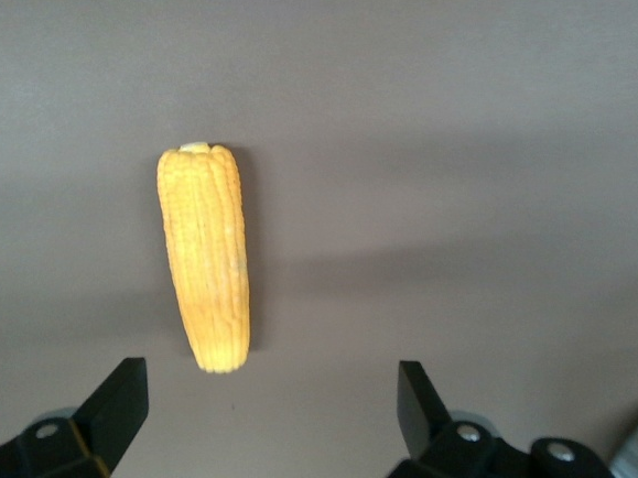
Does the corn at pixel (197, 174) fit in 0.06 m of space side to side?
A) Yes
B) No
A
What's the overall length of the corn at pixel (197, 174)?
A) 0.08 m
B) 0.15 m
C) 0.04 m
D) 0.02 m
B
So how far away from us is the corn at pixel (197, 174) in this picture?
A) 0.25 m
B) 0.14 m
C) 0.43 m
A
